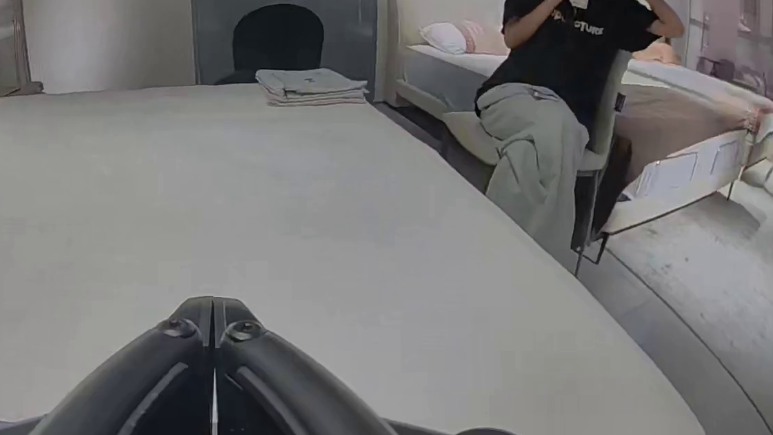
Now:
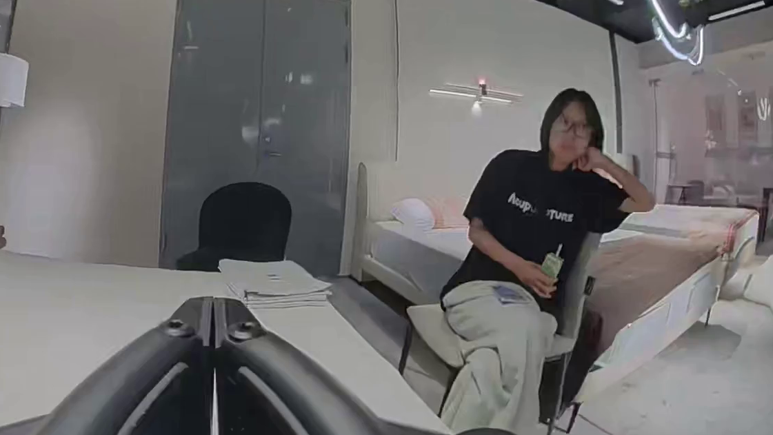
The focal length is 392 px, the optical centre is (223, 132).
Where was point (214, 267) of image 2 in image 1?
[251, 79]
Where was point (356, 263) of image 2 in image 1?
[389, 88]
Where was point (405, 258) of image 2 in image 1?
[438, 81]
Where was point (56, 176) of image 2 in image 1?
[85, 28]
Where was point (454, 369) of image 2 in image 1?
[491, 165]
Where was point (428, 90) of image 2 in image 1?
out of view
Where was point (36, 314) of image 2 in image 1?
[85, 132]
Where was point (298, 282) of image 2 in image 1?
[334, 84]
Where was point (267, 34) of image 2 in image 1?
out of view
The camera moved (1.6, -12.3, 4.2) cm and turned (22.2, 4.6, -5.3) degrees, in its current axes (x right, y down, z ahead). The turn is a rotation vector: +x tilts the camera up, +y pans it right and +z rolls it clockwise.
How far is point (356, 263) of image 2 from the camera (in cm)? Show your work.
In image 1: (389, 88)
Lens distortion: too large to triangulate
Depth ≈ 285.8 cm
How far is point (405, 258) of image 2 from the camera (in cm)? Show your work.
In image 1: (438, 81)
Lens distortion: too large to triangulate
Depth ≈ 219.4 cm
